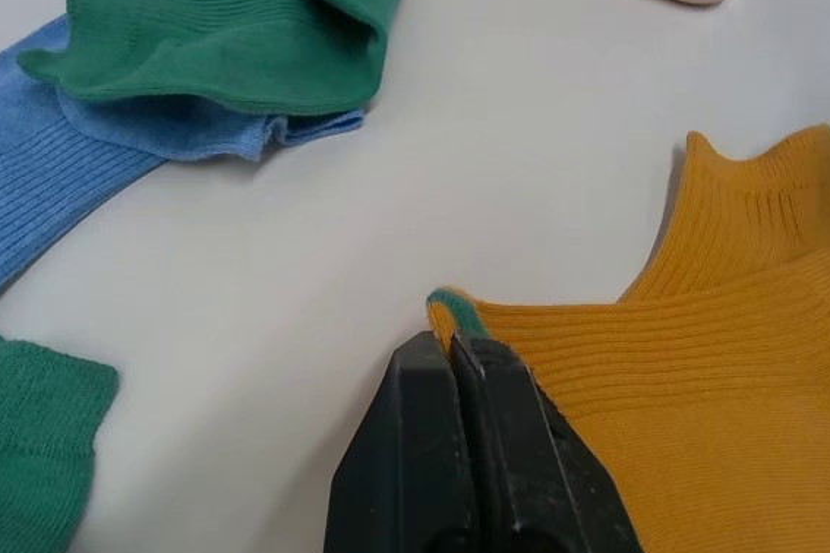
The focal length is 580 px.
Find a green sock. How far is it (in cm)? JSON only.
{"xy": [297, 49], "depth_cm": 19.7}
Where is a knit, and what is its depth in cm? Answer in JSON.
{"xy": [15, 414], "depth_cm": 12.0}
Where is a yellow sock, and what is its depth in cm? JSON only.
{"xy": [713, 397], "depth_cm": 13.4}
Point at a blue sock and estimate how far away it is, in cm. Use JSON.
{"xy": [24, 158], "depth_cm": 16.6}
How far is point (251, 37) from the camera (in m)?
0.18
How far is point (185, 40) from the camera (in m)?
0.18
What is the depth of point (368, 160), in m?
0.19
